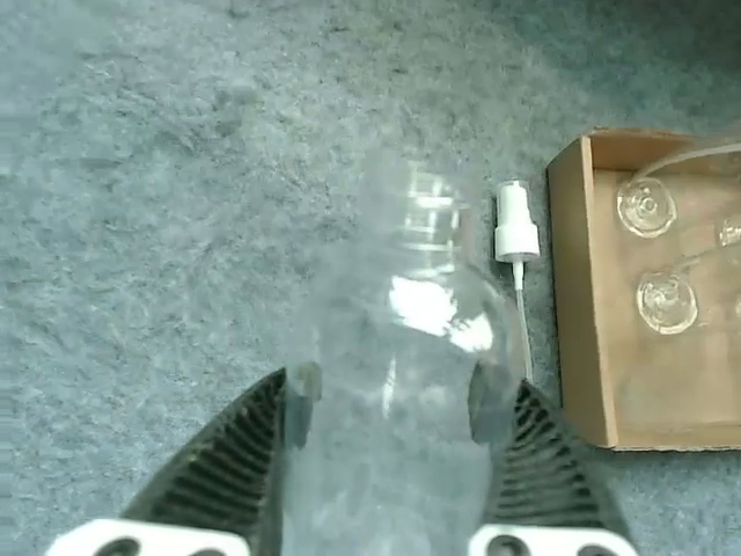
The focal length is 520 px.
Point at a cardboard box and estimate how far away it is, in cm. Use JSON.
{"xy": [570, 301], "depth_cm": 27.0}
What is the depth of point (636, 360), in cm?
28.8
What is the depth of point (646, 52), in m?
0.325
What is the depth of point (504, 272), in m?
0.286
